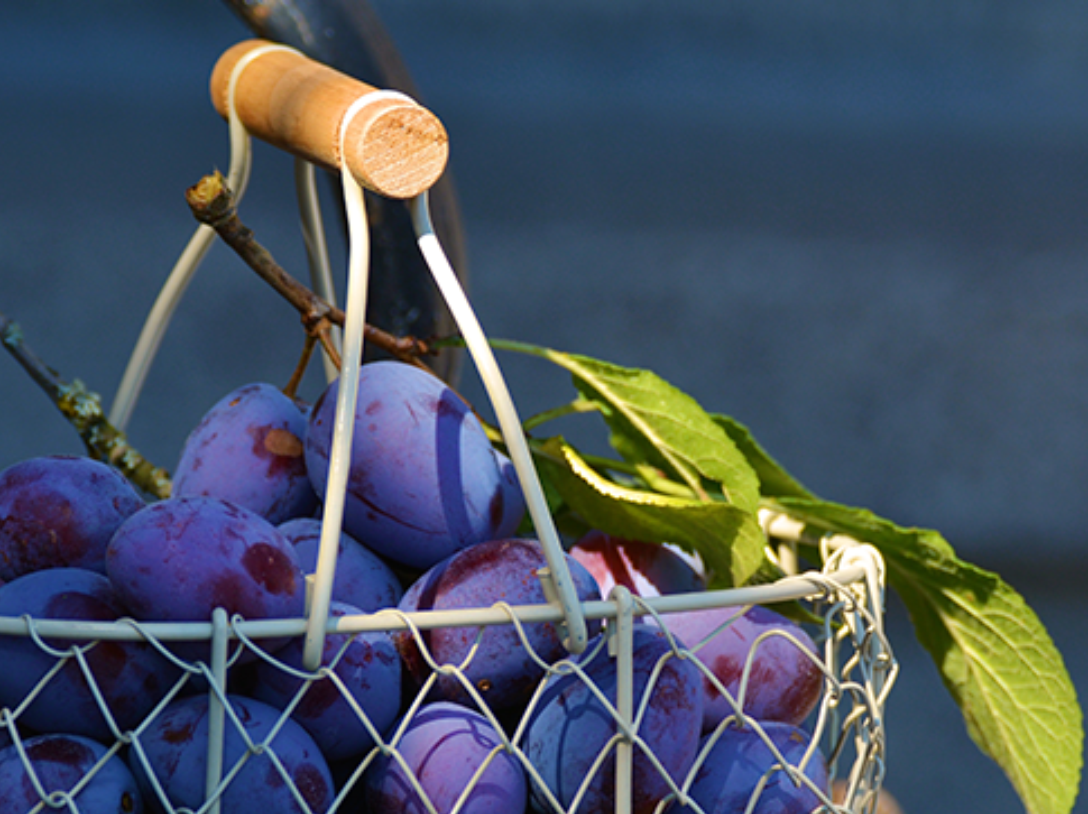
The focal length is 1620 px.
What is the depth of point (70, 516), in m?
0.33
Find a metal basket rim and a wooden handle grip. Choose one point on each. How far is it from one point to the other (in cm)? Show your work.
Metal basket rim: pixel (335, 624), depth ≈ 28.6 cm
Wooden handle grip: pixel (324, 119), depth ≈ 31.3 cm
Difference across the image ≈ 9.7 cm
Depth difference = 31.3 - 28.6 = 2.7 cm
Total distance = √(difference across the image² + depth difference²) = √(9.7² + 2.7²) = 10.1 cm
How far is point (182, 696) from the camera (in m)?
0.31
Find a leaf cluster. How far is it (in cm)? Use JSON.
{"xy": [925, 572], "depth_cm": 38.5}
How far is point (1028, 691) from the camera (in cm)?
38.0
